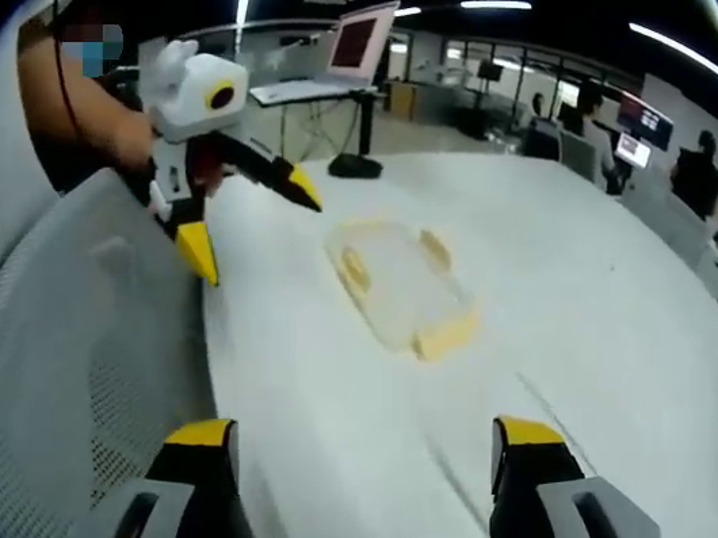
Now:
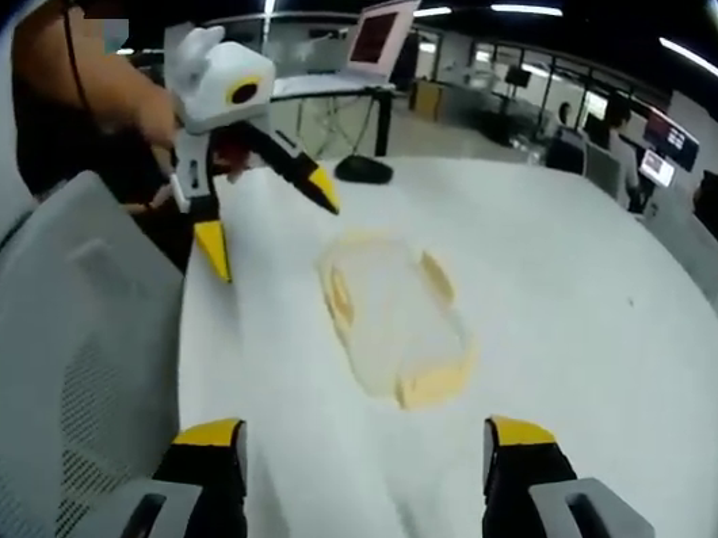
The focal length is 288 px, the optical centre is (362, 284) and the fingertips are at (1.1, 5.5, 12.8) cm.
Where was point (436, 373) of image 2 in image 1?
[446, 329]
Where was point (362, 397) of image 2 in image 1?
[383, 352]
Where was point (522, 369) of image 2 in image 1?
[519, 326]
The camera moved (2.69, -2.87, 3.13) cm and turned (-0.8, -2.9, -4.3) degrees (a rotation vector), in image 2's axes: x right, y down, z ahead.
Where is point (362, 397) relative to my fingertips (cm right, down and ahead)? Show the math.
In image 1: (383, 352)
Lens distortion: too large to triangulate
Estimated depth ~ 20.5 cm
Right of the camera ~ 0.0 cm
Down from the camera ~ 8.5 cm
From the fingertips = (right, down, depth) - fingertips = (0.0, 8.5, 20.5) - (1.1, 5.5, 12.8) = (-1.1, 3.0, 7.7) cm
Between the fingers? no
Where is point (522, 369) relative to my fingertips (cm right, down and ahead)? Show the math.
In image 1: (519, 326)
Lens distortion: too large to triangulate
Estimated depth ~ 22.9 cm
Right of the camera ~ 14.8 cm
Down from the camera ~ 7.8 cm
From the fingertips = (right, down, depth) - fingertips = (14.8, 7.8, 22.9) - (1.1, 5.5, 12.8) = (13.7, 2.3, 10.1) cm
Between the fingers? no
